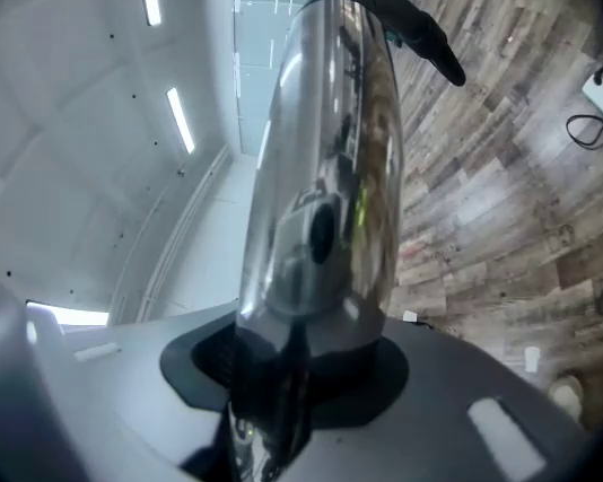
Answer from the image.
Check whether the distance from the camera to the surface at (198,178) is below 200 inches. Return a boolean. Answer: True
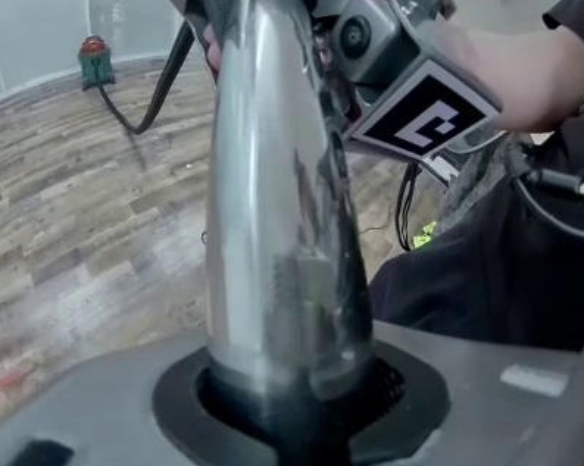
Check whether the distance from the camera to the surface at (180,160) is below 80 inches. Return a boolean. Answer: True
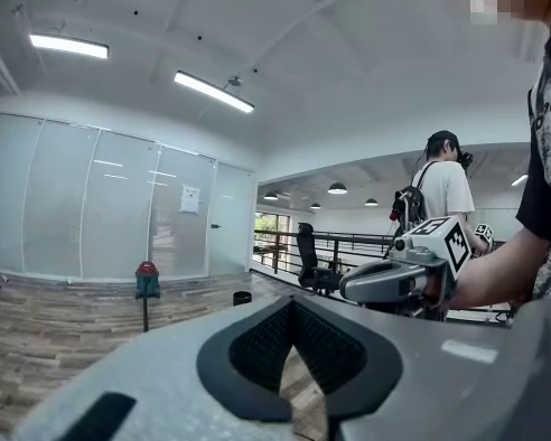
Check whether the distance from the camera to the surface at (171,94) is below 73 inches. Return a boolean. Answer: False
